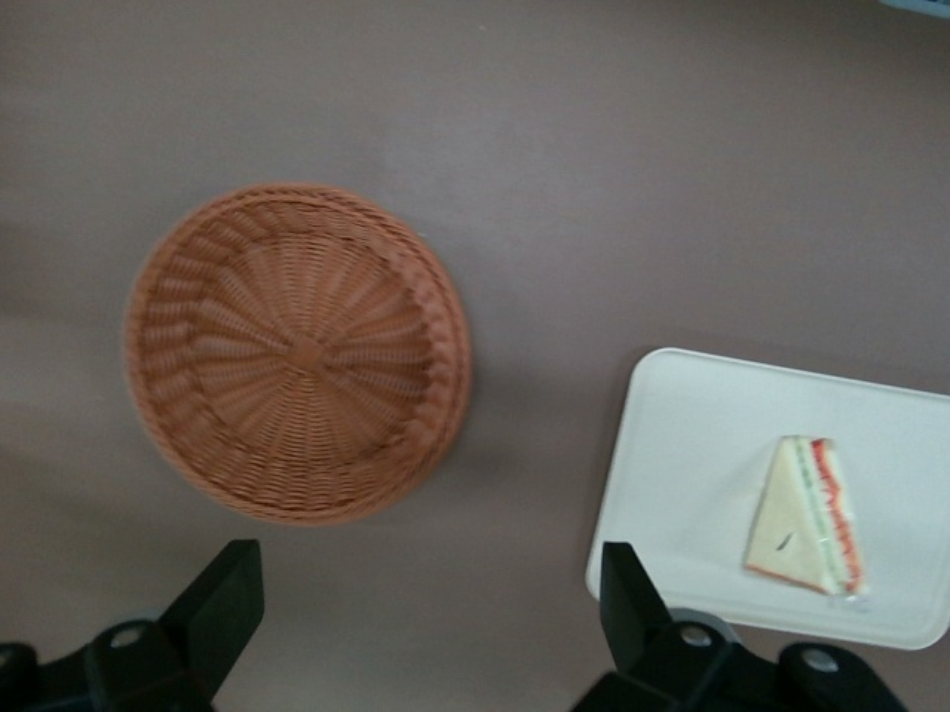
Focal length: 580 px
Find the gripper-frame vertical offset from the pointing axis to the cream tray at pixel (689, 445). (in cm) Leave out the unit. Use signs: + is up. -9.1
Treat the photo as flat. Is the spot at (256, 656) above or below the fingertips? below
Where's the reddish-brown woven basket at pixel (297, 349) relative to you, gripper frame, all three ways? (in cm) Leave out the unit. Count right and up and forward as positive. (-14.9, 0.6, 36.2)
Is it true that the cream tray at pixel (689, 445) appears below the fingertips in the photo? no
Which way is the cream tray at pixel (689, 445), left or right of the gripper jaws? right
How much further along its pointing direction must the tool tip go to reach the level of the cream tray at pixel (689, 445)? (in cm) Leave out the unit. 37.9
